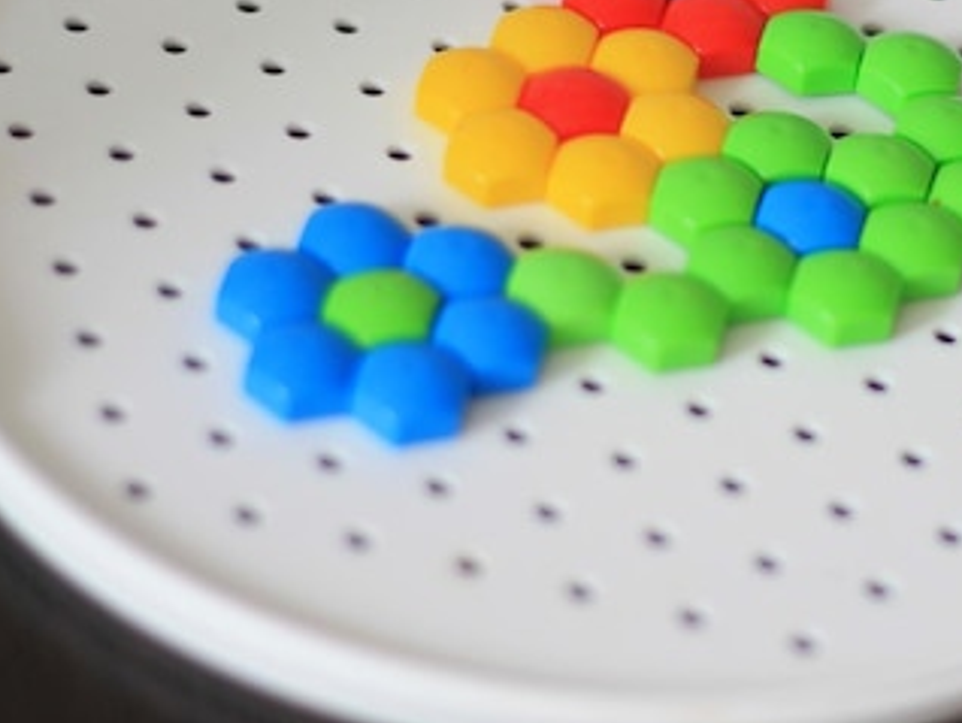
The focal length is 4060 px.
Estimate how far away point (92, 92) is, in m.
0.67
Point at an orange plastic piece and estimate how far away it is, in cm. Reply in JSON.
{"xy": [500, 158], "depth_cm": 66.8}
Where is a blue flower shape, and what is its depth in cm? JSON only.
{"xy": [379, 325], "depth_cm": 63.4}
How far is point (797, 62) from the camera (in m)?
0.70
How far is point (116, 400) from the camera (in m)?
0.62
